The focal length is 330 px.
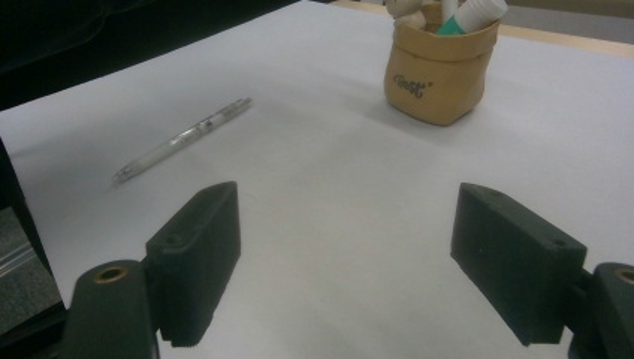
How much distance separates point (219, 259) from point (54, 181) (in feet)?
0.924

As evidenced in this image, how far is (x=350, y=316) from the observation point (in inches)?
6.61

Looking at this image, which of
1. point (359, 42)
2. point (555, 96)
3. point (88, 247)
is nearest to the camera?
point (88, 247)

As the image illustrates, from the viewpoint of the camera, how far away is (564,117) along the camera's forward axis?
0.271 m

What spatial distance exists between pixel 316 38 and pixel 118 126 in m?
0.280

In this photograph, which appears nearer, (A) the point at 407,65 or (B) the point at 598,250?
(B) the point at 598,250

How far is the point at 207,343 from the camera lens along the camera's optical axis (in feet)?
0.542

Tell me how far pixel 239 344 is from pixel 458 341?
10.6 centimetres

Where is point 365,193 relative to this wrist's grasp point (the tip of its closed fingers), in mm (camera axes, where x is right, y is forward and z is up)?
(26, 118, -3)

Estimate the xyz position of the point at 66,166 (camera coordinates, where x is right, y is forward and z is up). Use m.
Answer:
(-0.226, 0.292, 0.012)

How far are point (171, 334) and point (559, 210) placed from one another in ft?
0.745

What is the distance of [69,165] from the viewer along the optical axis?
0.961 feet

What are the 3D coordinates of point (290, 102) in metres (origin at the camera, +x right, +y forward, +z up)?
(-0.026, 0.335, 0.079)

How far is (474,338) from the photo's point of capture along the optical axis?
0.153 metres

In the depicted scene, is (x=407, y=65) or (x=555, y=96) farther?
(x=555, y=96)

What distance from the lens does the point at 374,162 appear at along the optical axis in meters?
0.254

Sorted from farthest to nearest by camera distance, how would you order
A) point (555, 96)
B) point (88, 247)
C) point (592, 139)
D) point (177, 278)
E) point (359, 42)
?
point (359, 42) → point (555, 96) → point (592, 139) → point (88, 247) → point (177, 278)

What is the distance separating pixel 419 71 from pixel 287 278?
0.608 feet

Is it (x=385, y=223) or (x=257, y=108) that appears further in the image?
(x=257, y=108)

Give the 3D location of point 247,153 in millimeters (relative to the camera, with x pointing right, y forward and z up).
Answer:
(-59, 279, 22)

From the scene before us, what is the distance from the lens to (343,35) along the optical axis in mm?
459

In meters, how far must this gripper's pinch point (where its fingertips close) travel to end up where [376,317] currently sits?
0.087

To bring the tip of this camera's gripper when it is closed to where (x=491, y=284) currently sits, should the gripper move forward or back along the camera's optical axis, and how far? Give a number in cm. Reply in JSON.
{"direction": "back", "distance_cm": 2.9}

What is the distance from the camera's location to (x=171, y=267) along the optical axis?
6.5 centimetres

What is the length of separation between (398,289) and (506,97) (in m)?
0.228

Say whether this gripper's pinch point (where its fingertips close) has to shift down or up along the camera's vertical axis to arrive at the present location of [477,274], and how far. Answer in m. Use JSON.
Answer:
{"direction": "down", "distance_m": 0.020}

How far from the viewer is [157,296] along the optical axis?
0.066 metres
